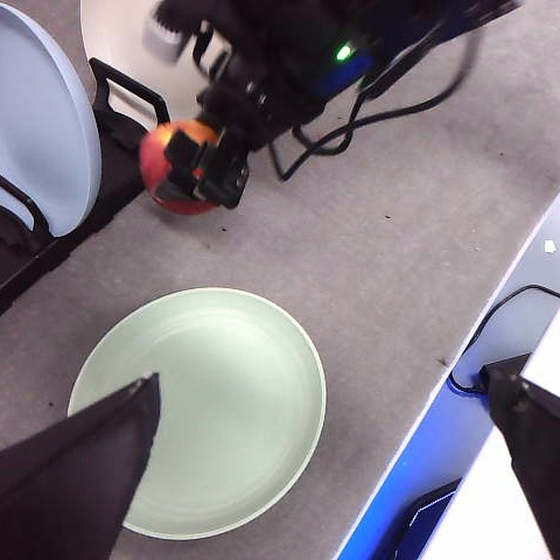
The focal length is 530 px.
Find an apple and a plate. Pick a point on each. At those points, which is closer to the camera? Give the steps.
Apple: pixel (154, 166), depth ≈ 39.0 cm
Plate: pixel (238, 364), depth ≈ 46.1 cm
Compare the depths: 39.0 < 46.1
Answer: apple
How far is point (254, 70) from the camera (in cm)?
33.8
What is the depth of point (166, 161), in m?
0.377
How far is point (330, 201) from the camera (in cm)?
56.3
